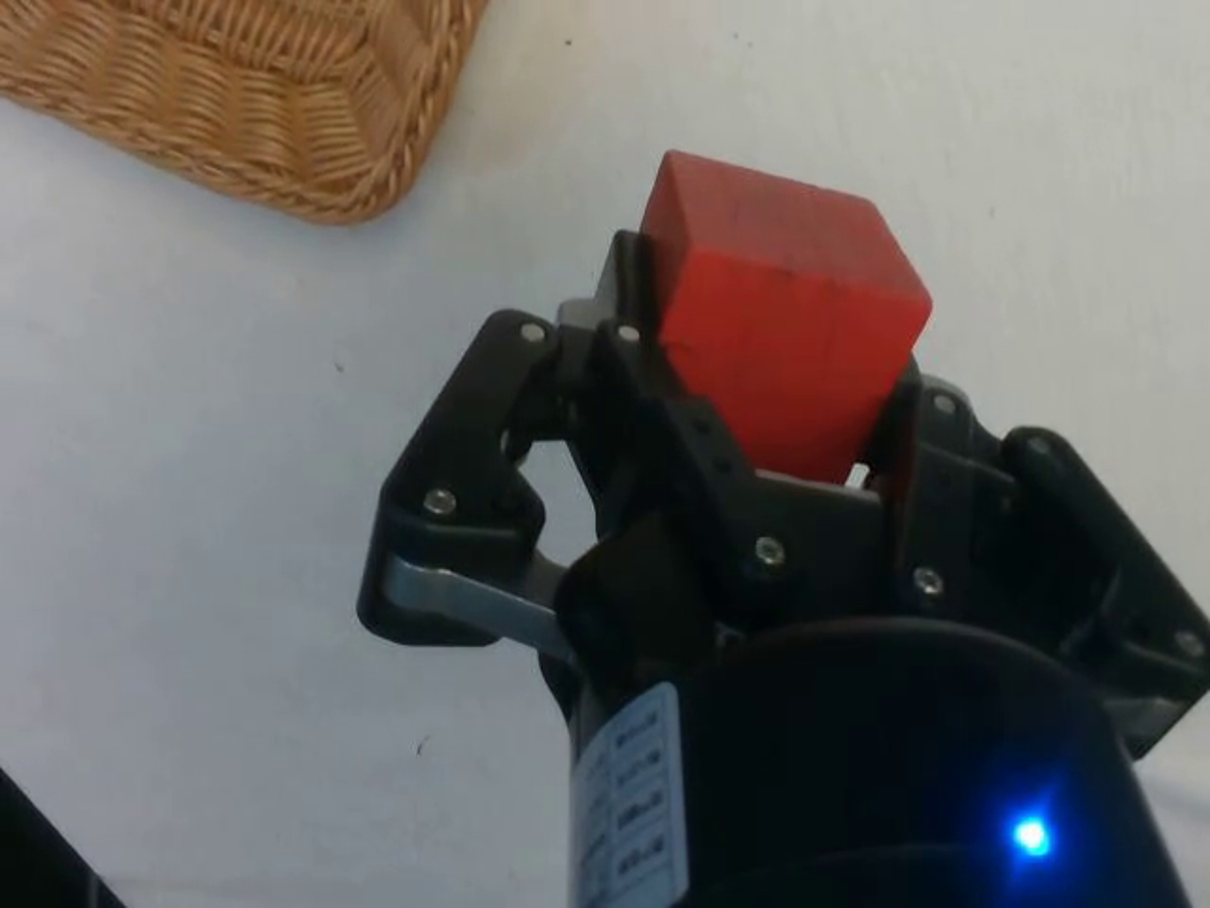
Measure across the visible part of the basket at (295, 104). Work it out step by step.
True span ~ 14.0 cm
Opposite edges: (40, 111), (443, 111)
Span in the image = 443 - 40 = 403 px
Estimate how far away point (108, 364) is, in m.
0.530
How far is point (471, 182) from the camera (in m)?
0.490
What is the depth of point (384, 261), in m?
0.508
